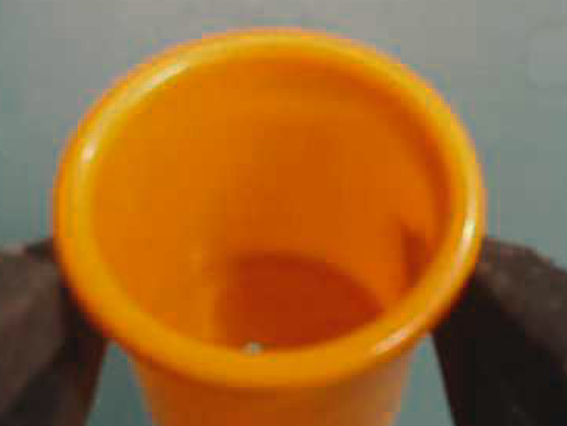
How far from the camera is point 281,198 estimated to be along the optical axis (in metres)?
0.158

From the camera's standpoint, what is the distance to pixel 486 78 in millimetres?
267

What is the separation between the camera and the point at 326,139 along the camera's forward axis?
0.493 ft

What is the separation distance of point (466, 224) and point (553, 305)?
24 millimetres

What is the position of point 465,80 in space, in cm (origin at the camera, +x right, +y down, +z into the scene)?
(4.9, -3.6, 26.6)

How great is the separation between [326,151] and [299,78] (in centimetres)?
1.4

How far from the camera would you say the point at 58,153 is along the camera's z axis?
0.255m

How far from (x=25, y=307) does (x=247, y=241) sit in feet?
0.207

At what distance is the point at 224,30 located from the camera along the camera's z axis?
27.5cm

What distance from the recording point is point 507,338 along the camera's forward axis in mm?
106

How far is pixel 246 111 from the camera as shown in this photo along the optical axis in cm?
14.8

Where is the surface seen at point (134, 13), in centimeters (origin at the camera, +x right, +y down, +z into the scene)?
(-4.2, -5.6, 27.8)

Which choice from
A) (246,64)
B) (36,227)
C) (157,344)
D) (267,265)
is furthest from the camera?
(36,227)

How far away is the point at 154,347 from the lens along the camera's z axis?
113 mm

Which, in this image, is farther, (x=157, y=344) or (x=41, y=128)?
(x=41, y=128)

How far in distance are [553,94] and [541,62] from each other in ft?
0.035

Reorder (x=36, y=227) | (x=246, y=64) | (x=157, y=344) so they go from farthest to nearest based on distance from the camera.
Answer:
(x=36, y=227)
(x=246, y=64)
(x=157, y=344)

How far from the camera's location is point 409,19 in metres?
0.277

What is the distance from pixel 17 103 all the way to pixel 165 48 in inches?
1.68

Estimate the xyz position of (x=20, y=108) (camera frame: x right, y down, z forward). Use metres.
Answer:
(-0.070, -0.028, 0.262)

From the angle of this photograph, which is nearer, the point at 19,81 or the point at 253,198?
the point at 253,198
